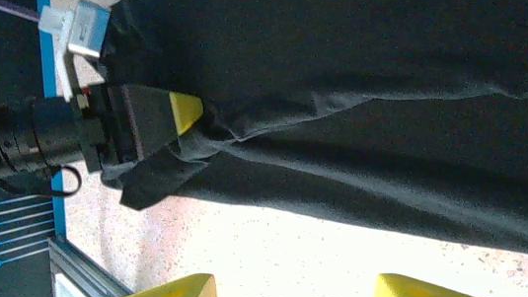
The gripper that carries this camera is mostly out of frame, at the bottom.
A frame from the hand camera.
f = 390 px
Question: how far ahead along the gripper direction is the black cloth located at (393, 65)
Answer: It's 0.174 m.

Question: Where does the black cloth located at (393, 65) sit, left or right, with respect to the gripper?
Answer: Right, no doubt.

